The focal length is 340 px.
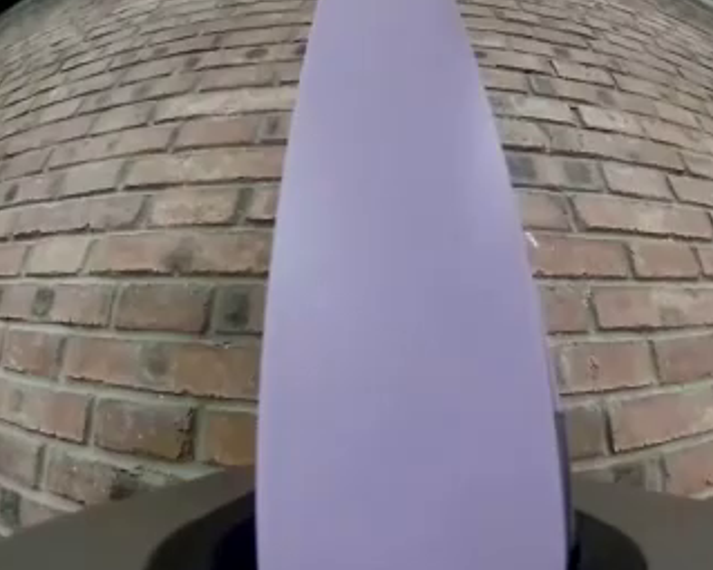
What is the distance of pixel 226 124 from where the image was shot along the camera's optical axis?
0.413 meters

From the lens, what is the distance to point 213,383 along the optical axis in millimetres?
288

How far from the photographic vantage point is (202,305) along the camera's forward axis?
318 millimetres

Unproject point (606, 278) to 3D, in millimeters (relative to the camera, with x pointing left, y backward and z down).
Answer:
(-267, -302, -8)

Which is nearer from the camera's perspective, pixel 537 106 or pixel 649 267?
pixel 649 267

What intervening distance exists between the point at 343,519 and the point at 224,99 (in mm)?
518

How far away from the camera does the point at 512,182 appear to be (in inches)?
13.87

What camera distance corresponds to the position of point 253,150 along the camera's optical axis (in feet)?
1.279

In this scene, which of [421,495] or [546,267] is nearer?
[421,495]

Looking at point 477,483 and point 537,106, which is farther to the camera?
point 537,106

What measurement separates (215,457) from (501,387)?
0.918 feet

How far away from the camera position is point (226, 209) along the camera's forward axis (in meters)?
0.359

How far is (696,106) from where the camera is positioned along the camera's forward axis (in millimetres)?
418

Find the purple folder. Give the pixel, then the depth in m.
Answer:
(407, 320), 0.074 m

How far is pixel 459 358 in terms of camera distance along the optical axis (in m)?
0.069

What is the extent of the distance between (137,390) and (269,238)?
0.639 ft

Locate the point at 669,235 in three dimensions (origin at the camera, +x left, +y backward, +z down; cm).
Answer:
(-39.1, -31.6, -6.4)

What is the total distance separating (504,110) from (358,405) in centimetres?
46.8
